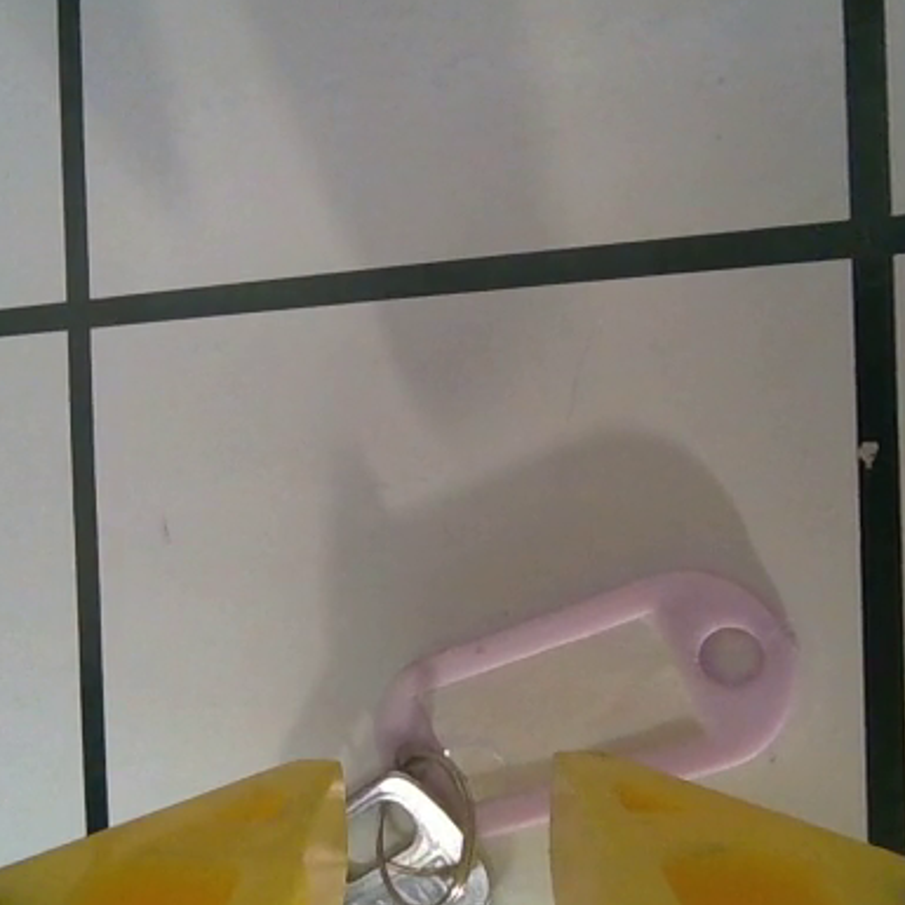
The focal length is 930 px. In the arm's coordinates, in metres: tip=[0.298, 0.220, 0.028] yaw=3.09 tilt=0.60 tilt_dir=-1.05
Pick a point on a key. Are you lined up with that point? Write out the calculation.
Key: pixel (410, 877)
Spot straight below the gripper: (495, 758)
Offset right in the image: about -0.010 m
Offset up in the image: about -0.016 m
Image right, in the arm's axes = (cos(yaw), sin(yaw)) = (cos(3.09), sin(3.09)) = (-0.999, 0.052)
Image up, in the arm's axes = (-sin(yaw), cos(yaw)) = (-0.052, -0.999)
Move = offset right * image right + offset up * image up = -0.010 * (-0.999, 0.052) + (-0.016) * (-0.052, -0.999) = (0.011, 0.015) m
Target = tip + move = (0.298, 0.220) + (0.011, 0.015) = (0.309, 0.235) m
Distance to move = sqrt(0.011^2 + 0.015^2) = 0.019 m
Lined up (within 0.02 m)? 0.019 < 0.02, so yes
